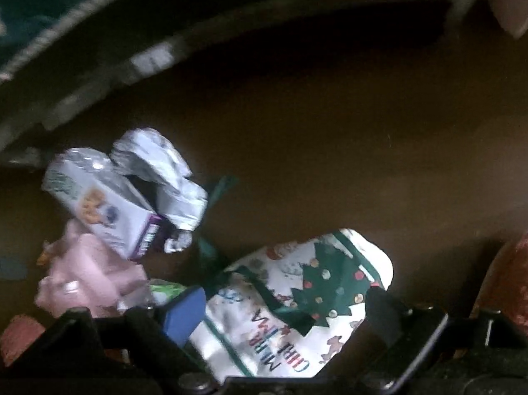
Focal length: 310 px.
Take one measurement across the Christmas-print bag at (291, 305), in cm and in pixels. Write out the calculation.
Actual span: about 10.6 cm
Edge pixels: (245, 257), (336, 353)
Span in the image = sqrt((336 - 245)^2 + (353 - 257)^2) = 132 px
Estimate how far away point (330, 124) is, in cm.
29.6
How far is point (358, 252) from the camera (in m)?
0.225
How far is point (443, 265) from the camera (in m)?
0.280
